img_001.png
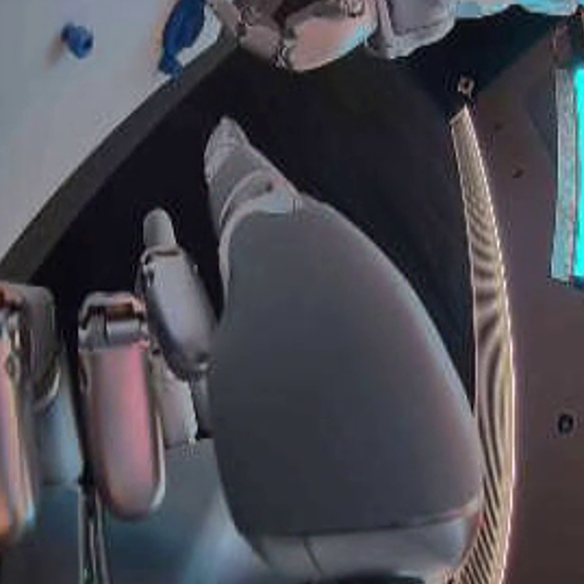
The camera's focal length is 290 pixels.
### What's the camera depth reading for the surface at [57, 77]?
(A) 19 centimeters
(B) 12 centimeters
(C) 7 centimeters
(B)

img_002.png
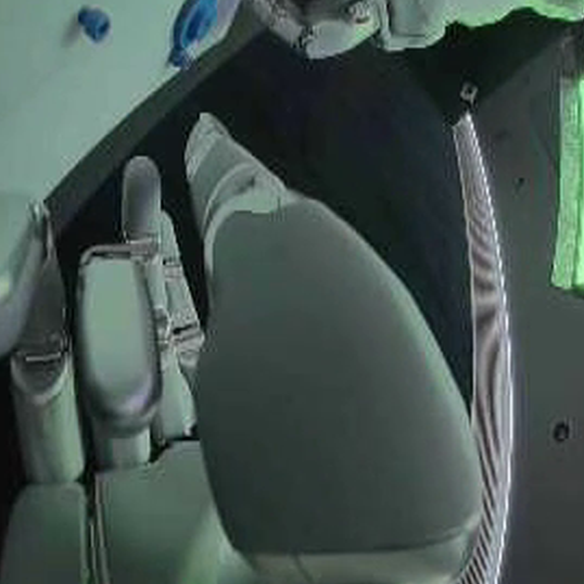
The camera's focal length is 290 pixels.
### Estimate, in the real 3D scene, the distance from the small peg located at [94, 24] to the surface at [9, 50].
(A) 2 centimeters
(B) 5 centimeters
(B)

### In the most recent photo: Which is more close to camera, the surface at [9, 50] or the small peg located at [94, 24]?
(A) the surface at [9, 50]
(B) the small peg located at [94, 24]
(A)

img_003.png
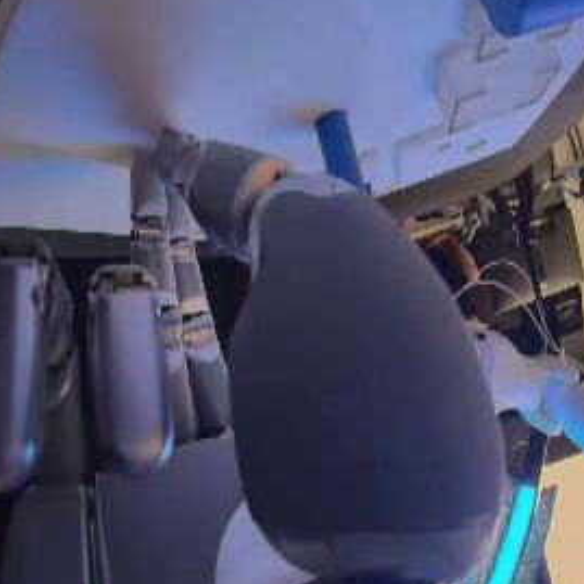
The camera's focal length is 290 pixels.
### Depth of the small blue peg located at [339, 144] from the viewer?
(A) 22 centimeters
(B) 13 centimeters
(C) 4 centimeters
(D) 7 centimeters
(B)

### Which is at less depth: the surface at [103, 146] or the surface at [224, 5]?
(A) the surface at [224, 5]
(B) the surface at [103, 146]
(A)

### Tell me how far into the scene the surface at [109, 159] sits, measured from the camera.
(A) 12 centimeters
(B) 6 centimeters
(A)

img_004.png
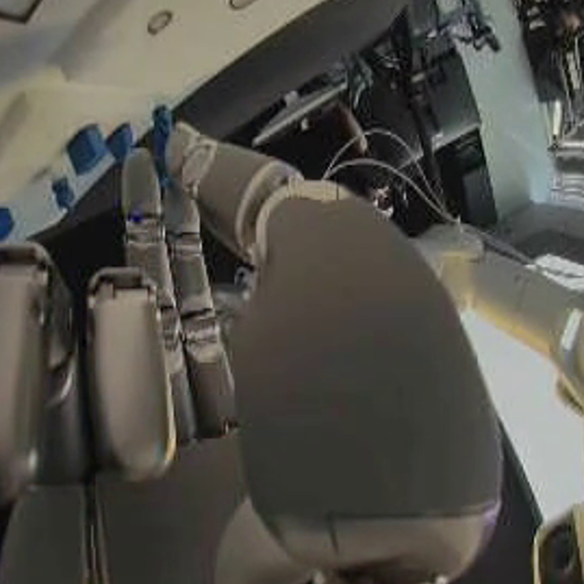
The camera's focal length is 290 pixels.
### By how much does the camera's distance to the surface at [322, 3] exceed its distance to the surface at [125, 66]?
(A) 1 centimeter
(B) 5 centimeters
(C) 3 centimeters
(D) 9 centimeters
(D)

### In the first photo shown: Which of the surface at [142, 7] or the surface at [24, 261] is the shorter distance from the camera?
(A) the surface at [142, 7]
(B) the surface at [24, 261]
(A)

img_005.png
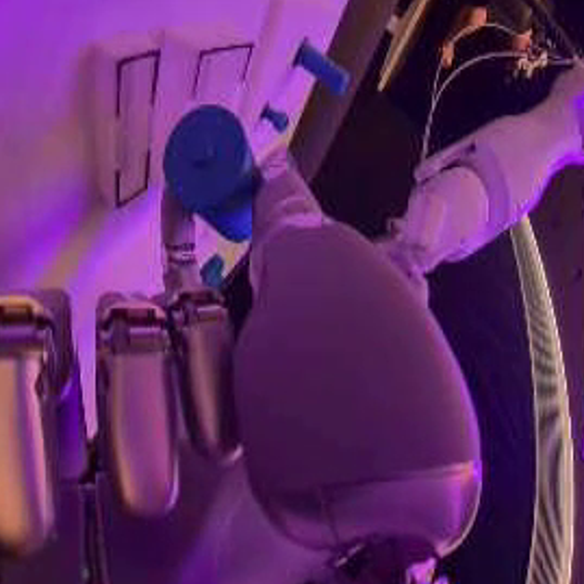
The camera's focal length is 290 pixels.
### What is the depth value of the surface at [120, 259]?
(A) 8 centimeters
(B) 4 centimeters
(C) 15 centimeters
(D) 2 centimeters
(C)

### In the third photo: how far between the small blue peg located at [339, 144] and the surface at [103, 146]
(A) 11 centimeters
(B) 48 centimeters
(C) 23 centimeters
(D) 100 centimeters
(A)

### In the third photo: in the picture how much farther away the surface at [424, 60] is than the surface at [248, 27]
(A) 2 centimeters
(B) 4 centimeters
(B)

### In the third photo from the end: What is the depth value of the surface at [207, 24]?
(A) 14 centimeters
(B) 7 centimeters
(B)

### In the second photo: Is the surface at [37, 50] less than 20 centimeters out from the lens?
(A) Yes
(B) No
(A)

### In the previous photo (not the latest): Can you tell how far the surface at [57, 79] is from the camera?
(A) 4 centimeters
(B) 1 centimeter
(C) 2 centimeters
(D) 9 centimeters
(D)

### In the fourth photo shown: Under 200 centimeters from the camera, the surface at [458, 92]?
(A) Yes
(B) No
(A)

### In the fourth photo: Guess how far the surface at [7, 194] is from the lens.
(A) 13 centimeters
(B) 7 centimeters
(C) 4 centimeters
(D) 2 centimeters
(A)

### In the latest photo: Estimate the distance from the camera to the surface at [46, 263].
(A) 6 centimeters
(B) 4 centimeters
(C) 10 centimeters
(C)

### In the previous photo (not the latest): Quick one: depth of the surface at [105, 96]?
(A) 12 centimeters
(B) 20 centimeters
(A)

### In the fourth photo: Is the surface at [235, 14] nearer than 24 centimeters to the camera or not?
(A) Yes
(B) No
(A)

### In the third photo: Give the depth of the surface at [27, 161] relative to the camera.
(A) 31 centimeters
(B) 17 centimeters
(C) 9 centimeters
(C)

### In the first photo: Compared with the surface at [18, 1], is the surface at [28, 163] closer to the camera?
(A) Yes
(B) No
(B)

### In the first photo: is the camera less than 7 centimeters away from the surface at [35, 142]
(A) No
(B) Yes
(A)

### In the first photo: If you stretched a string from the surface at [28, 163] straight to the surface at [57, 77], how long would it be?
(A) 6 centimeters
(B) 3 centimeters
(A)

